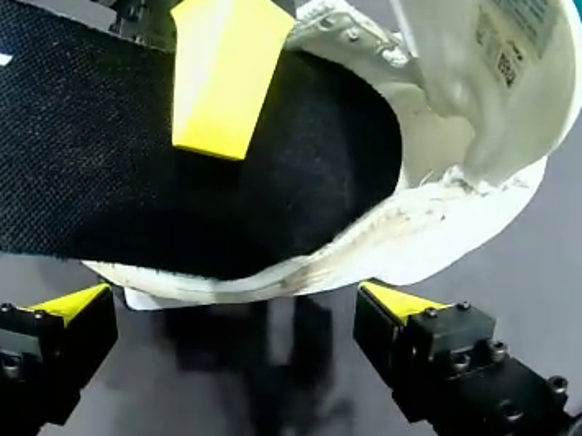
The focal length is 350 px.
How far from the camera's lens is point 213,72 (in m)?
0.07

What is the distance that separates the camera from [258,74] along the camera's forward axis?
7.5 centimetres

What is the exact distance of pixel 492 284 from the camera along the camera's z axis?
21.0 cm

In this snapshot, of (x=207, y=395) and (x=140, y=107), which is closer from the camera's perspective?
(x=140, y=107)

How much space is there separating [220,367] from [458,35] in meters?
0.19

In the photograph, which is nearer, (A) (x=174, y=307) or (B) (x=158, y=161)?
(B) (x=158, y=161)

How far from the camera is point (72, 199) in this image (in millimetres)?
62

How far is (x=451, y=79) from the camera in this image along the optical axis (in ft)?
0.41

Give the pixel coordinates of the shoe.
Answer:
(456,200)

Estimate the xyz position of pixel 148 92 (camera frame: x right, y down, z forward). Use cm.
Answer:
(-3.3, -2.9, 7.2)

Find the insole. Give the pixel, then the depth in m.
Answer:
[33, 133], 0.054 m

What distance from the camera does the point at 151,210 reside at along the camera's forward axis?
76 mm

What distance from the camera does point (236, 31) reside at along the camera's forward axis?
67mm

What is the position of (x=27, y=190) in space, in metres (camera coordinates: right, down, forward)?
(-0.052, -0.004, 0.055)

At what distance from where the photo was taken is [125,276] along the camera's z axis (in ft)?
0.35

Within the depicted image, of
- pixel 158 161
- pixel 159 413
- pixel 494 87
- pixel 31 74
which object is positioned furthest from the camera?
pixel 159 413

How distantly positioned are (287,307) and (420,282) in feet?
0.27
